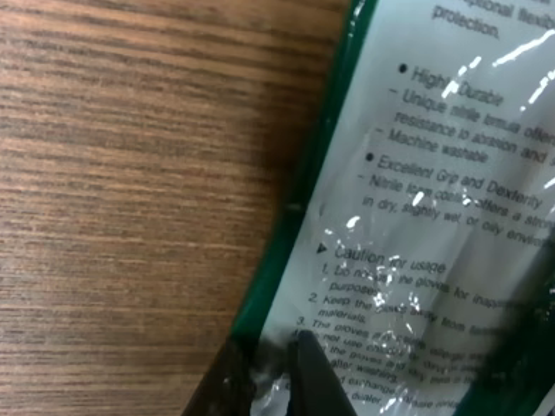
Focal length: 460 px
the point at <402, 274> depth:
9.2 cm.
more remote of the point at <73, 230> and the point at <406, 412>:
The point at <406, 412>.
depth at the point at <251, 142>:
8.4 cm.
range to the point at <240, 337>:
9.3 cm.
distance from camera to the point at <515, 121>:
8.6 cm.
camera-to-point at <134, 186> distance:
8.1 cm.
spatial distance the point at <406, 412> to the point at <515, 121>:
6.6 cm.
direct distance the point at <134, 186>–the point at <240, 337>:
3.7 cm.
